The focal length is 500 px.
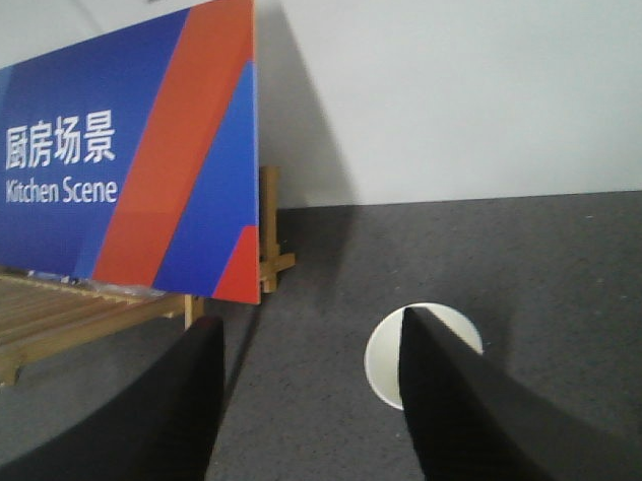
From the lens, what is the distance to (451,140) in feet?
1.85

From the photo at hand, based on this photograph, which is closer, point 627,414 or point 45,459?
point 45,459

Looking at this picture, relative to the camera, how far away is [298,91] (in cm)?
58.3

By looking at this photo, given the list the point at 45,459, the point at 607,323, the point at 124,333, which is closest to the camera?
the point at 45,459

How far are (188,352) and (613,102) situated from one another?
19.51 inches

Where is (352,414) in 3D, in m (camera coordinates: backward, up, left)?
(-0.523, -0.178, -0.032)

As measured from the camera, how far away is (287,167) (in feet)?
2.29

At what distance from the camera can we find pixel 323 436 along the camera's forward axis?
52.0 cm

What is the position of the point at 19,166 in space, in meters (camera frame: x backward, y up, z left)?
(-0.698, 0.104, 0.425)

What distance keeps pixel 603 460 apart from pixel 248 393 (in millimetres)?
565

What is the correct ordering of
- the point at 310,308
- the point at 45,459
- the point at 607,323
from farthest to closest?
the point at 310,308, the point at 607,323, the point at 45,459

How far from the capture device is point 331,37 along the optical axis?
510mm

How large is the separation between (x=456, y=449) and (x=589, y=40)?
448mm

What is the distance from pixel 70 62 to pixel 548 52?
0.55 metres

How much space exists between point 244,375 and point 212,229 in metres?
0.21

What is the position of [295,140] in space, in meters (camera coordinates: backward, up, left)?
(-0.650, 0.132, 0.034)

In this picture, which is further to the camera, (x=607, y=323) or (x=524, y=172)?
(x=524, y=172)

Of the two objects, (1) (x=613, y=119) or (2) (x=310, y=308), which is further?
(2) (x=310, y=308)

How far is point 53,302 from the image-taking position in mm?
575

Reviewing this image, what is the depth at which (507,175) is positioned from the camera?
575 mm

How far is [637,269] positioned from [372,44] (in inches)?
13.43

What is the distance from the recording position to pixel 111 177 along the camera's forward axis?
1.906ft

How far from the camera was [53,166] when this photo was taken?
64.8 centimetres
